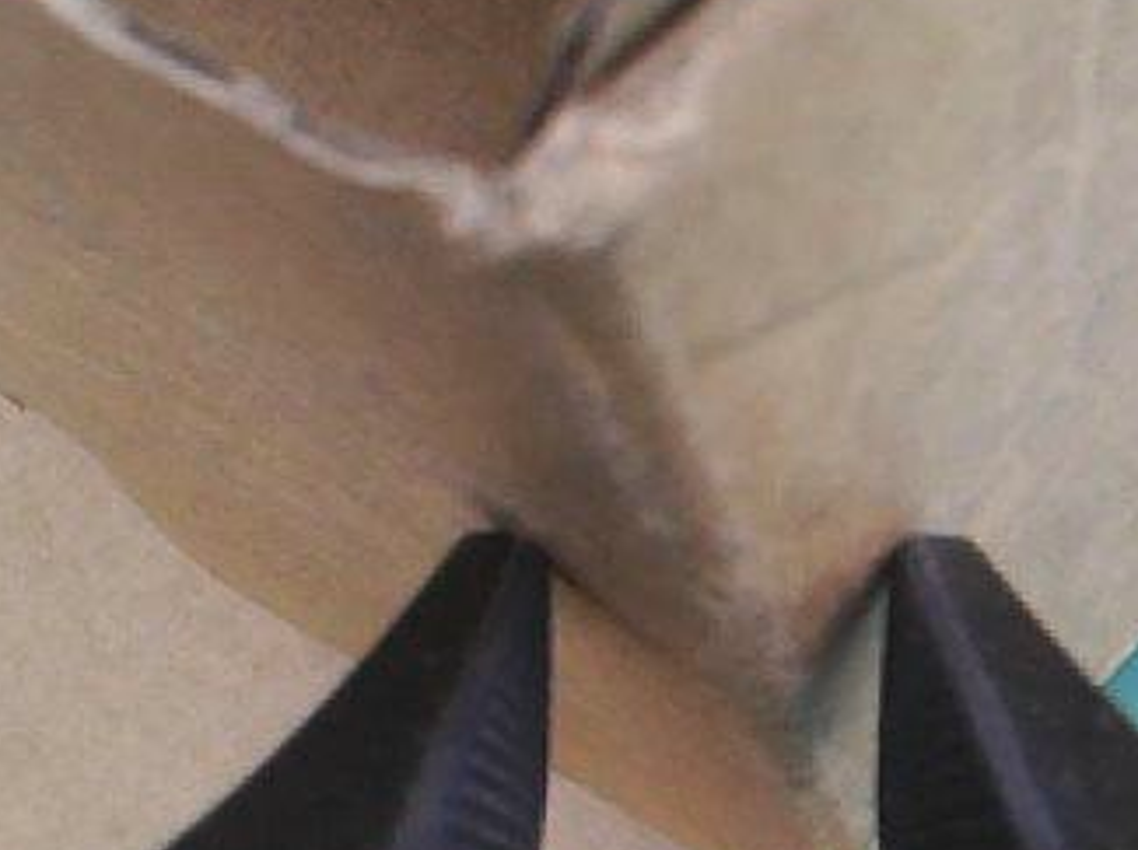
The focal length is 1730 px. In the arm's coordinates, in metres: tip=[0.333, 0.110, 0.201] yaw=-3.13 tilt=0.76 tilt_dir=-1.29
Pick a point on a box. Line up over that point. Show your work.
Box: pixel (737, 19)
Where the gripper would land: (715, 656)
Gap right in the image ≈ 0.013 m
Gap up in the image ≈ 0.019 m
Image right, in the arm's axes = (cos(yaw), sin(yaw)) = (cos(-3.13), sin(-3.13)) = (-1.000, -0.012)
Image up, in the arm's axes = (-sin(yaw), cos(yaw)) = (0.012, -1.000)
Move = gap right × image right + gap up × image up = 0.013 × (-1.000, -0.012) + 0.019 × (0.012, -1.000) = (-0.013, -0.019) m
Goal = tip + move = (0.333, 0.110) + (-0.013, -0.019) = (0.320, 0.091) m
Length of the move = √((-0.013)² + (-0.019)²) = 0.023 m
Lined up already (within 0.02 m)? 0.023 ≥ 0.02, so no
